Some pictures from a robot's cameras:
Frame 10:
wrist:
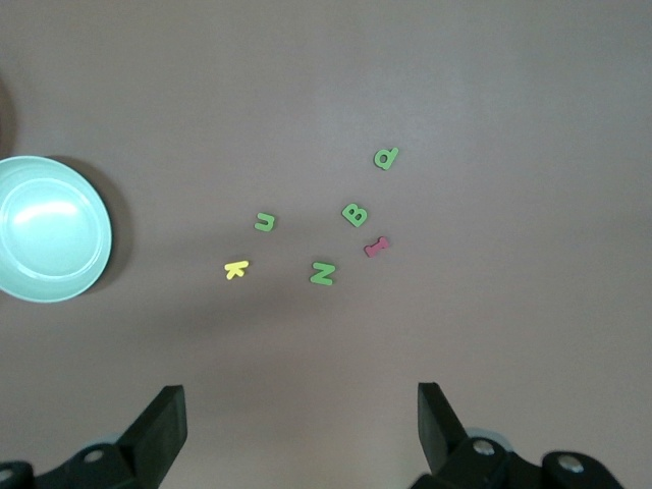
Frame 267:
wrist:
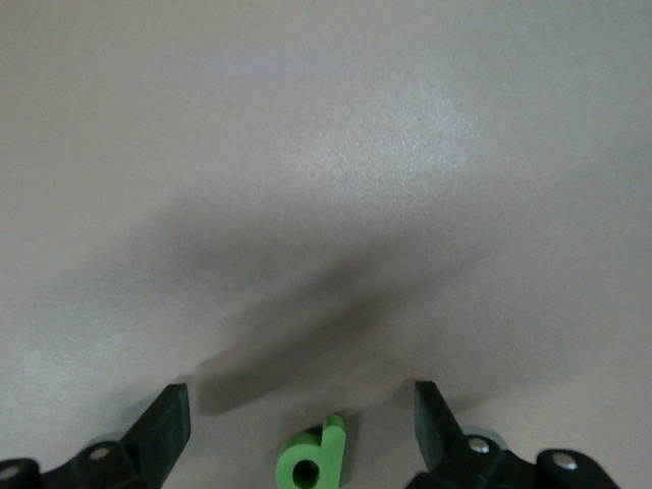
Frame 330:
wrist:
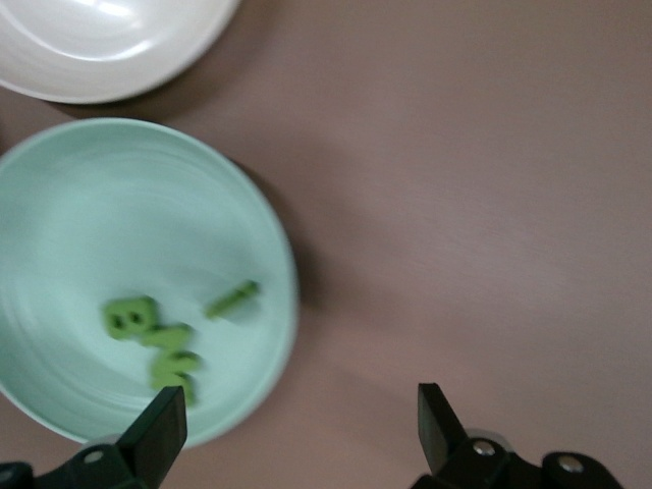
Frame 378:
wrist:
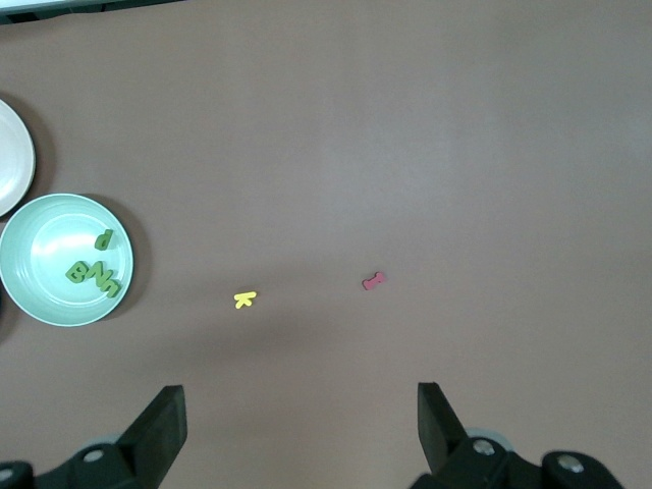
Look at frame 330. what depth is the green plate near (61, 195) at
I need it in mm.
It's 237 mm away.

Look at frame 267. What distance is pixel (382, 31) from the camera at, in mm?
Somewhere near 140 mm.

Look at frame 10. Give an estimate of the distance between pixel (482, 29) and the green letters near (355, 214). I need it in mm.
Close to 292 mm.

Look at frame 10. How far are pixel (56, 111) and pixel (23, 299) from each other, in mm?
Roughly 272 mm in a straight line.

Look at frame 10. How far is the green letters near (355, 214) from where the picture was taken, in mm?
Around 544 mm.

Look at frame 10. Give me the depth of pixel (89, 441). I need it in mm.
It's roughly 611 mm from the lens.

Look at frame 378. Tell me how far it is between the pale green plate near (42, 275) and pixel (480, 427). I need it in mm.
Approximately 729 mm.

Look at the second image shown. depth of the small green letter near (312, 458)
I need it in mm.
146 mm, roughly.

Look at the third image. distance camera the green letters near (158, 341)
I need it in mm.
Roughly 247 mm from the viewpoint.

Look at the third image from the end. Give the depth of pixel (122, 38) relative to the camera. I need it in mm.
The camera is 143 mm from pixel (122, 38).

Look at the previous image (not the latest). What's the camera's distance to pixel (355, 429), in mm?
The depth is 265 mm.

